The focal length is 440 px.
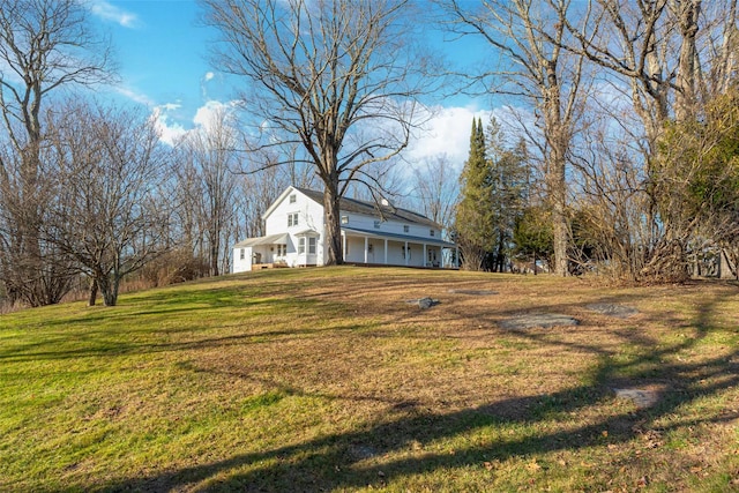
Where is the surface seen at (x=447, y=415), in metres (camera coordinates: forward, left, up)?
(3.61, -0.64, -1.37)

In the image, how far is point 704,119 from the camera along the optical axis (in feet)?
28.1

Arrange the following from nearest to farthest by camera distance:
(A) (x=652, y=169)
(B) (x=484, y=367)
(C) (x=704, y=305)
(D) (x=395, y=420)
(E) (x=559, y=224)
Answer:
(D) (x=395, y=420)
(B) (x=484, y=367)
(C) (x=704, y=305)
(A) (x=652, y=169)
(E) (x=559, y=224)

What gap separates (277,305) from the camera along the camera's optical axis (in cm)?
838

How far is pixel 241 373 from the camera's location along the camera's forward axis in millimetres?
4738

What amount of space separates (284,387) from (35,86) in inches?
870

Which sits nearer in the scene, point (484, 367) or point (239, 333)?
point (484, 367)

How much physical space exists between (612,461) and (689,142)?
24.2ft

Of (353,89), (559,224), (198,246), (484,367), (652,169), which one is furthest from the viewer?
(198,246)

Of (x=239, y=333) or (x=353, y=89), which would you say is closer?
(x=239, y=333)

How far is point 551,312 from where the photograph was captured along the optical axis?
666cm

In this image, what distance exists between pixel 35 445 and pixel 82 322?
4690mm

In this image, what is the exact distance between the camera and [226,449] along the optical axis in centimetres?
329

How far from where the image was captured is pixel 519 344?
5.25 metres

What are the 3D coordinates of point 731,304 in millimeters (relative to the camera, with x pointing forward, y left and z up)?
(6816, -5577, -889)

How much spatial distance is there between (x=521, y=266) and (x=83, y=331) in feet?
88.8

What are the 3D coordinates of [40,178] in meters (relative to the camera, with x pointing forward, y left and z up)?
(11.01, 8.17, 1.69)

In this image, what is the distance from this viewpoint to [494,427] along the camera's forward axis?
338 cm

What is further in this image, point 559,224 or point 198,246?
point 198,246

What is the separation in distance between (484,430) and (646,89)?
414 inches

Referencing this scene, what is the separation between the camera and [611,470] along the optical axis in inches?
111

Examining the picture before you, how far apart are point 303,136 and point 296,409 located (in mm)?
15933

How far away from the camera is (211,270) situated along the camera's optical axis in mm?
28016
